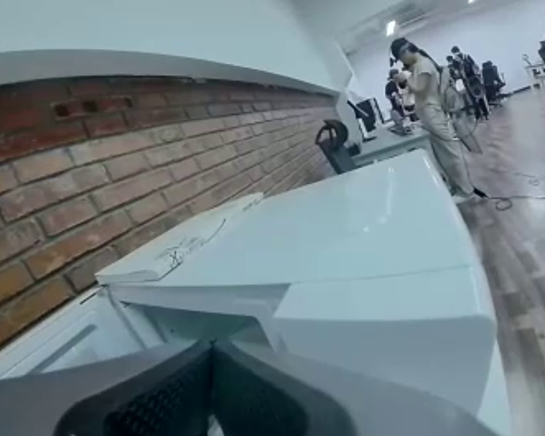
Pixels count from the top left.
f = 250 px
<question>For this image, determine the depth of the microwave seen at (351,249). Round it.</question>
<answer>16 centimetres</answer>
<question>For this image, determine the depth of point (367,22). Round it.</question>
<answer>264 centimetres</answer>
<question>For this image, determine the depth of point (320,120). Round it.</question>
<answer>223 centimetres</answer>
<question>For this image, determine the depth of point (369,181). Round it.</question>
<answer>28 centimetres</answer>
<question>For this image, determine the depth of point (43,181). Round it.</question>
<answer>35 centimetres</answer>
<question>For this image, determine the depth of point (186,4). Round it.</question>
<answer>67 centimetres</answer>
